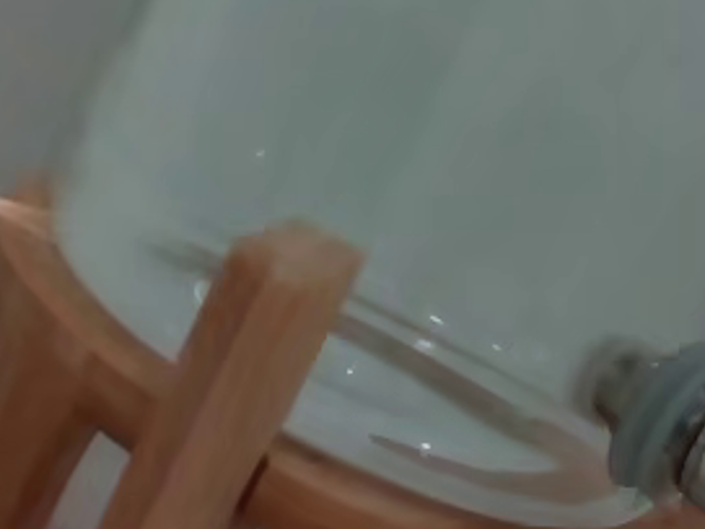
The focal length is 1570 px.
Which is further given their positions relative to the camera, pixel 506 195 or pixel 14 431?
pixel 14 431

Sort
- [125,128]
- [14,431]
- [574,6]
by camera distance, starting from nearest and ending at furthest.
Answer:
[574,6], [125,128], [14,431]

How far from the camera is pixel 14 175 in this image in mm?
445

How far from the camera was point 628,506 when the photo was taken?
1.020 ft

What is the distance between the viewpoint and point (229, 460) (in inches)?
10.06

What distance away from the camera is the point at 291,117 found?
28.8 centimetres

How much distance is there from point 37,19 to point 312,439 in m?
0.19

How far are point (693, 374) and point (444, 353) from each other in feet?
0.15

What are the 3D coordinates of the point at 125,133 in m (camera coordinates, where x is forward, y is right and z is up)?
(0.311, -0.045, 0.026)

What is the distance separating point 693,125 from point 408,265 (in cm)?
5.7

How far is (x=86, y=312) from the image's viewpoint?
0.943 feet

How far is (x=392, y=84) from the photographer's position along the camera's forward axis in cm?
27.9

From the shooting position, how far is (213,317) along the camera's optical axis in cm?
24.4

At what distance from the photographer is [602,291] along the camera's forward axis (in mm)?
291

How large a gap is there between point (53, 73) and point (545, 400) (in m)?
0.20

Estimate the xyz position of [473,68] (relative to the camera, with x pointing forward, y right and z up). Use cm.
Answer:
(27.5, 2.1, 3.4)

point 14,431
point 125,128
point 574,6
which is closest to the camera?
point 574,6

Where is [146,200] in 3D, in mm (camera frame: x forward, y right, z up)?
(308, -40, 12)

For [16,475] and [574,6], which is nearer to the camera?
[574,6]

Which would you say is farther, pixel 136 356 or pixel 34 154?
pixel 34 154

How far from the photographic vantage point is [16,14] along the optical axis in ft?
1.38

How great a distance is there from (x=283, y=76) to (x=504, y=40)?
0.137ft

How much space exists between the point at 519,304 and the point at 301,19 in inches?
2.59
